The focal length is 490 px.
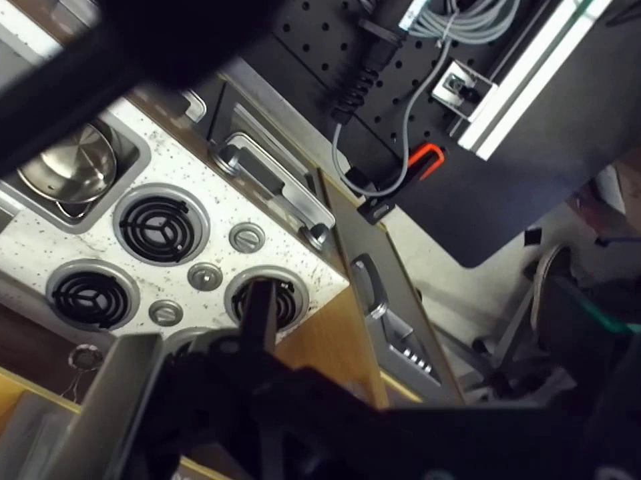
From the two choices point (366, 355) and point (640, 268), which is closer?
point (366, 355)

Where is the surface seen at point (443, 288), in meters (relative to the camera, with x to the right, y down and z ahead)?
(0.381, 0.151, 1.518)

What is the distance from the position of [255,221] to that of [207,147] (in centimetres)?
13.1

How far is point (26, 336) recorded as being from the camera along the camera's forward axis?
72.4 centimetres

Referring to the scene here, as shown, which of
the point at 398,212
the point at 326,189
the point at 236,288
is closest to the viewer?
the point at 236,288

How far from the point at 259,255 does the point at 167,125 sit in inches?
8.97

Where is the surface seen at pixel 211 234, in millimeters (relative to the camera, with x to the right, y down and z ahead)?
(-161, -8, 725)

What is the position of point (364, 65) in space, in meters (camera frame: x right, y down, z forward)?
(0.042, -0.166, 0.465)

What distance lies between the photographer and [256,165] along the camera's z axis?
81.1 cm

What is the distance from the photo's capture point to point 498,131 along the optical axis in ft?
1.598

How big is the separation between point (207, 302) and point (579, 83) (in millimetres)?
590

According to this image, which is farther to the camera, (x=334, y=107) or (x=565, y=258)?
(x=565, y=258)

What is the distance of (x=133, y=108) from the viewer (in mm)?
629

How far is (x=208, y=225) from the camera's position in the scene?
2.354 ft

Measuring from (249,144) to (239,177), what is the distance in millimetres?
85

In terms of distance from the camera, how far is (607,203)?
1050mm

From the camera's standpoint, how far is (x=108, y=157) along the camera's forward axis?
2.180 feet

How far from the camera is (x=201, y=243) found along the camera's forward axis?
726 mm

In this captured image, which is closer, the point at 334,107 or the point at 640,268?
the point at 334,107

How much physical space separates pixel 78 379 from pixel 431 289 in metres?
1.056

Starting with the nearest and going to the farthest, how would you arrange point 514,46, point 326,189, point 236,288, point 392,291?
point 514,46
point 236,288
point 392,291
point 326,189

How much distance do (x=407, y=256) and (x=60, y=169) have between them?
3.288 feet

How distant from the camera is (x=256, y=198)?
737 mm
